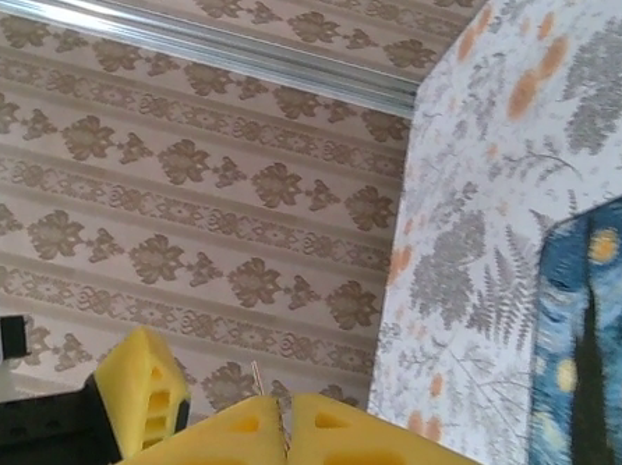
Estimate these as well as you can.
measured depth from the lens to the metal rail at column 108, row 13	0.75 metres.
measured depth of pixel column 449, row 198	0.54 metres.
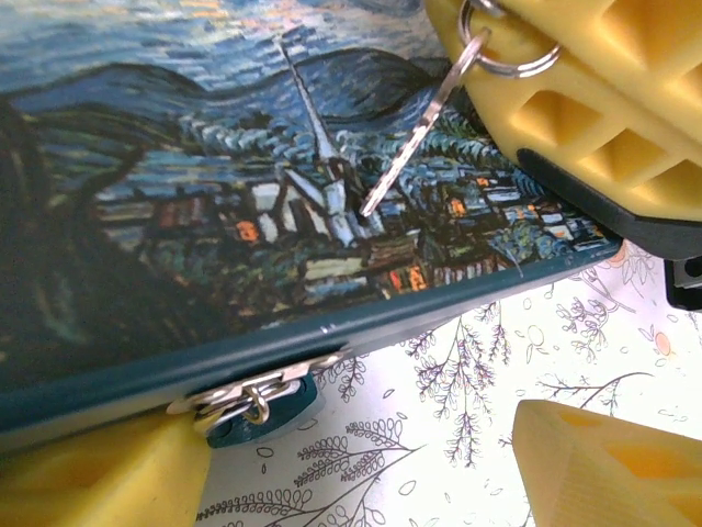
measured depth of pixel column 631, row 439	0.07 metres.
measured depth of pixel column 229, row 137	0.06 metres.
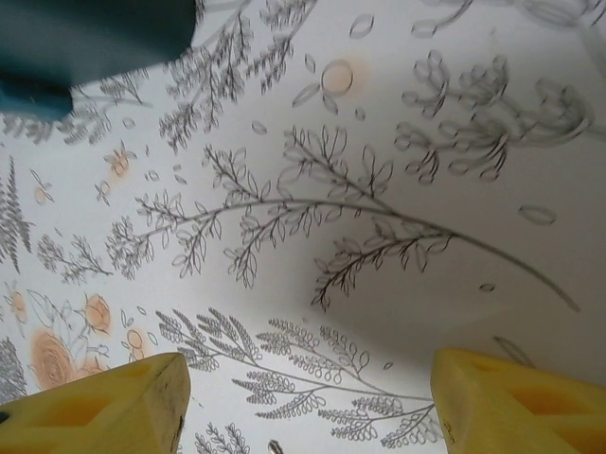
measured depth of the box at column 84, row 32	0.10 metres.
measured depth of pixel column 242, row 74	0.11 metres.
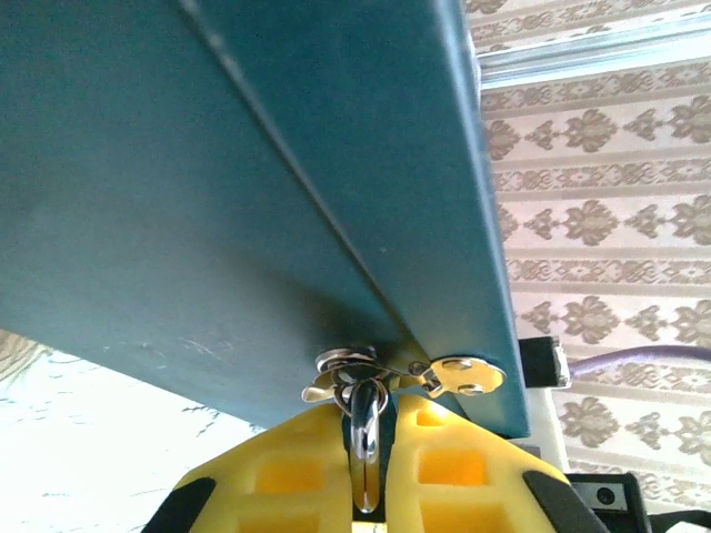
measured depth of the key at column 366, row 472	0.07 metres.
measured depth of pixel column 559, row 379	0.19 metres.
